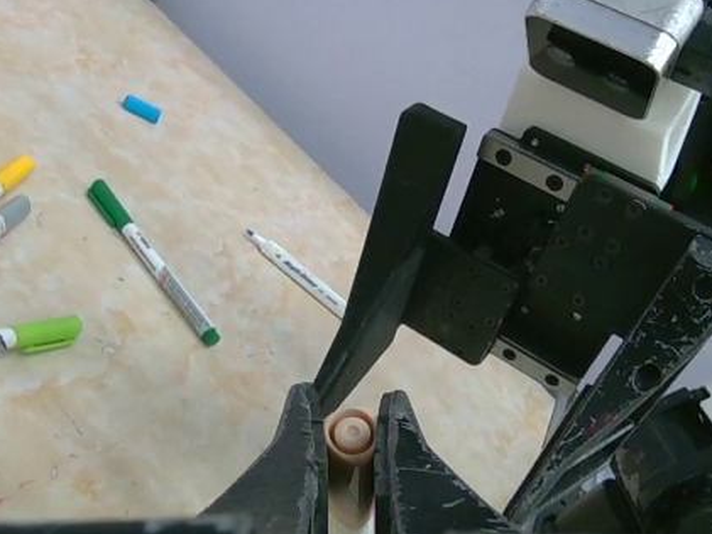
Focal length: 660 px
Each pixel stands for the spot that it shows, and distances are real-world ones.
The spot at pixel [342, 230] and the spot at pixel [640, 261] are 19 inches apart.
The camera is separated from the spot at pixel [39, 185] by 17 inches.
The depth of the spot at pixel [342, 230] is 27 inches.
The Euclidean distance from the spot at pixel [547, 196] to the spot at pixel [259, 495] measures 7 inches.
